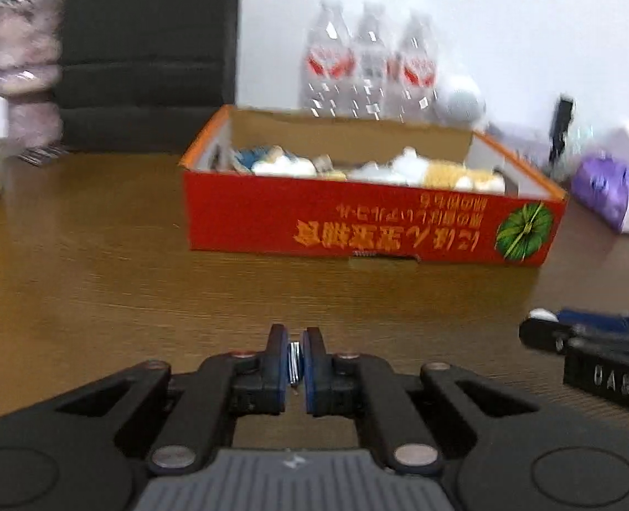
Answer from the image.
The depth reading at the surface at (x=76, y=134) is 51 cm.
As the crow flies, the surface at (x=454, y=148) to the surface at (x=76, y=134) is 54 cm.
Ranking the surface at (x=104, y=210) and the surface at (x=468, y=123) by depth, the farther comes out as the surface at (x=468, y=123).
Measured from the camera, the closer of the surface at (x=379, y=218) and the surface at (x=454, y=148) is the surface at (x=379, y=218).
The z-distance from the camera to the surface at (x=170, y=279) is 30 cm.
